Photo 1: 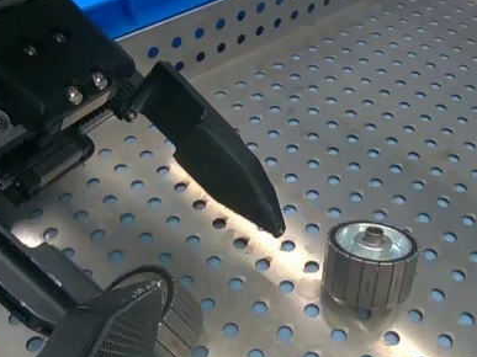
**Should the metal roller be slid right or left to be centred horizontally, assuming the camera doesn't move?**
Left

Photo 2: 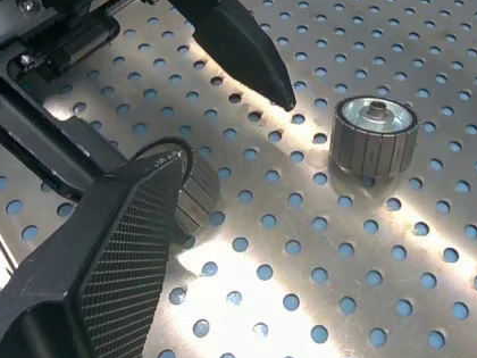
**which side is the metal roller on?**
Right

